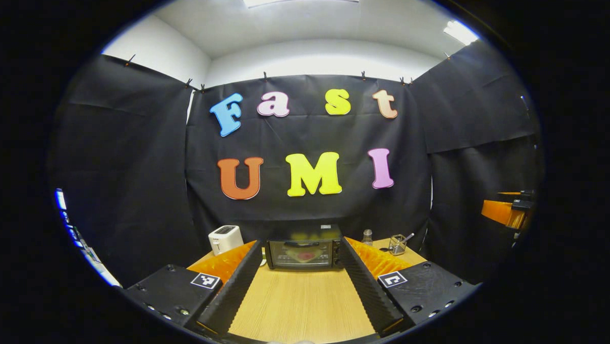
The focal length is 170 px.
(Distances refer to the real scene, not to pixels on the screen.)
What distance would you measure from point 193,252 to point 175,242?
158 mm

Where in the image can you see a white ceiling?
(314, 31)

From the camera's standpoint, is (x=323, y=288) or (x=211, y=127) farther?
(x=211, y=127)

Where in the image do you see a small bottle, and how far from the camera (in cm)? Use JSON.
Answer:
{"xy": [367, 236], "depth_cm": 61.8}

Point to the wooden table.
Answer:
[301, 306]

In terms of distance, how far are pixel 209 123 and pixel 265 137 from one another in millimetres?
442

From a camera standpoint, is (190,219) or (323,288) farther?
(190,219)

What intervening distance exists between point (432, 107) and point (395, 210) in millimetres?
875

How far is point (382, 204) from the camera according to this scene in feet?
3.059

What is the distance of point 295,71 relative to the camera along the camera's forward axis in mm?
1135

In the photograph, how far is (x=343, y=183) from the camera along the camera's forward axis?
3.162 ft

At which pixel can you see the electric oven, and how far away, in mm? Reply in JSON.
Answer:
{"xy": [303, 251], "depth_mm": 576}

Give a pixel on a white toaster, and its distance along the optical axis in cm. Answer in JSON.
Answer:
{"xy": [225, 238], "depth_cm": 64.1}

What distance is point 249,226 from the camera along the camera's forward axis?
0.893 m

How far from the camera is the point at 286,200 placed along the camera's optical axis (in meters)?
0.938

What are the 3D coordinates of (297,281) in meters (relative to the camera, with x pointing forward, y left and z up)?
(0.507, 0.028, -0.492)

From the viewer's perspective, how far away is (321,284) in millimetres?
479

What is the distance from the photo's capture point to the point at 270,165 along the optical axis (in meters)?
0.971

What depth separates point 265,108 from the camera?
3.288ft

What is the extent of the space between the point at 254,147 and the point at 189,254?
2.999 ft

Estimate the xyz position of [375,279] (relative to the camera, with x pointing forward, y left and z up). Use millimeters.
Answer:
(69, -42, -71)

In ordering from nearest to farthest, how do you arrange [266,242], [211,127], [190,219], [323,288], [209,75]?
[323,288] < [266,242] < [190,219] < [211,127] < [209,75]
